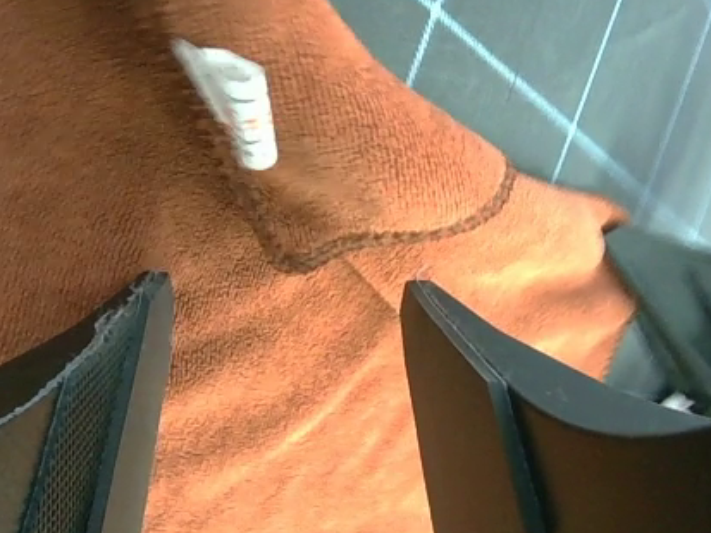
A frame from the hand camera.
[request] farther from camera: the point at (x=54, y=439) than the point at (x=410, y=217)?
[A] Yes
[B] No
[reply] [B] No
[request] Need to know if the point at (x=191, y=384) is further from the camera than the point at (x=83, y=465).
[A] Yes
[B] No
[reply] [A] Yes
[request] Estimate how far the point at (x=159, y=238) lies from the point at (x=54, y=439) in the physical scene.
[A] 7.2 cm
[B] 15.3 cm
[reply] [A] 7.2 cm
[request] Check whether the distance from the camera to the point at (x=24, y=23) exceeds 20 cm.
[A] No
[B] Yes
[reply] [A] No
